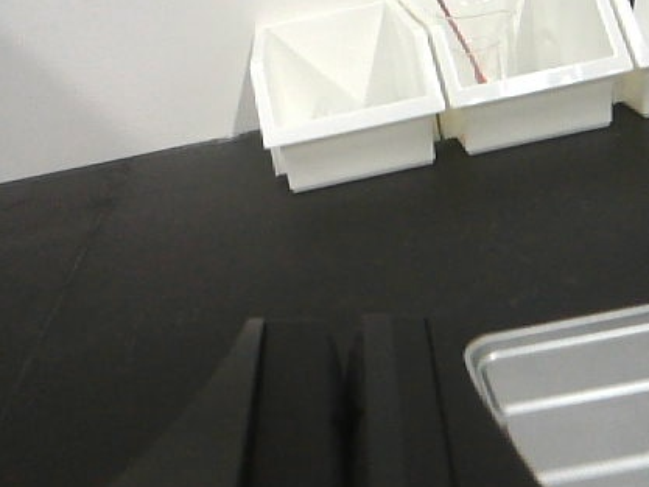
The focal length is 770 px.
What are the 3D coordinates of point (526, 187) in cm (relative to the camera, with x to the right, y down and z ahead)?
(15.7, -4.3, 58.8)

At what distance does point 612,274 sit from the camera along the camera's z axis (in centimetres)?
46.0

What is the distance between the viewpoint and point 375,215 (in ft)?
1.97

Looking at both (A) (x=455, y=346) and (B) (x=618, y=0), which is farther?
(B) (x=618, y=0)

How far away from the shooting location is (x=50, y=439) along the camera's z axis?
43.6 centimetres

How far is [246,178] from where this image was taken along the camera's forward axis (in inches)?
28.50

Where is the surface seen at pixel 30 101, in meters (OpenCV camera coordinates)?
(-0.314, -0.152, 0.824)

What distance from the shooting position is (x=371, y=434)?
0.09m

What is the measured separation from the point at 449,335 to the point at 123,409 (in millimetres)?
188

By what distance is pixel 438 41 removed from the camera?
634 millimetres

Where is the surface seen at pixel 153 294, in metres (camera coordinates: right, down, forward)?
(-0.122, 0.036, 0.560)

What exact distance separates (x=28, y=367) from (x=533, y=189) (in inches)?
14.79

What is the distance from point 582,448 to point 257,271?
0.28 meters

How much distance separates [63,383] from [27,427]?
0.04 m

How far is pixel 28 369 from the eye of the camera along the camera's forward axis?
0.51 meters

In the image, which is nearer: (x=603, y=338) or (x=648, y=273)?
(x=603, y=338)

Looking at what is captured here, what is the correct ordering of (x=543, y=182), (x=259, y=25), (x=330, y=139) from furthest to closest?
1. (x=259, y=25)
2. (x=330, y=139)
3. (x=543, y=182)

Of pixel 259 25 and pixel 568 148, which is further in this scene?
pixel 259 25

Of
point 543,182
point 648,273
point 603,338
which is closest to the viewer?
point 603,338

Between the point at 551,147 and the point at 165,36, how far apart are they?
41.6 centimetres

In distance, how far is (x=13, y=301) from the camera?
0.60 m

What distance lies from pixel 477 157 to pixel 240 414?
59.0 cm

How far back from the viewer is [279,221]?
625 mm
